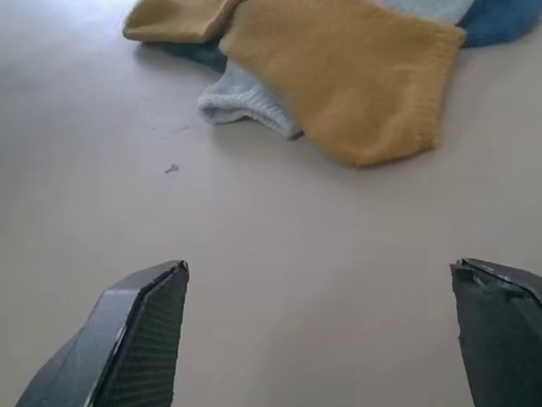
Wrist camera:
Prompt: What's the depth of the sock near [346, 58] in this frame?
[A] 14.7 cm [B] 24.1 cm
Response: B

Prompt: Find the depth of point [168, 279].
[A] 43.3 cm [B] 8.9 cm [C] 15.1 cm [D] 25.6 cm
Response: B

Prompt: In this picture, how far from the camera is point [456, 44]?
[A] 22.1 cm [B] 45.2 cm
Response: A

Prompt: How far from the camera would you say point [473, 341] is?
[A] 5.2 cm [B] 14.7 cm [C] 8.7 cm
Response: C

Prompt: camera to point [133, 57] distance pls
[A] 24.8 cm [B] 16.7 cm [C] 37.0 cm
Response: C

Prompt: Camera distance of point [347, 111]?
[A] 36.1 cm [B] 21.8 cm [C] 98.7 cm [D] 59.6 cm
Response: B

Prompt: nearer the camera? point [145, 79] or point [491, 318]
[A] point [491, 318] [B] point [145, 79]
Response: A

